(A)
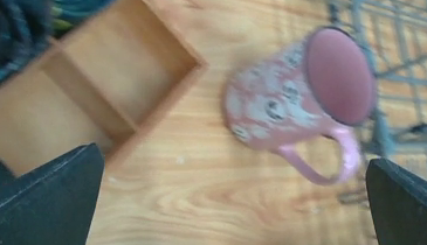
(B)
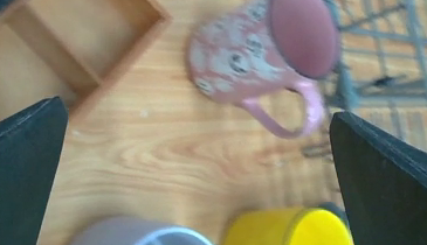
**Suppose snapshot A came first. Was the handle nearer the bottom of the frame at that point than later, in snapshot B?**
Yes

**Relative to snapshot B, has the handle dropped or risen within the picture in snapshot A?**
Dropped

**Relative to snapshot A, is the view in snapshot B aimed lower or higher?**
Lower

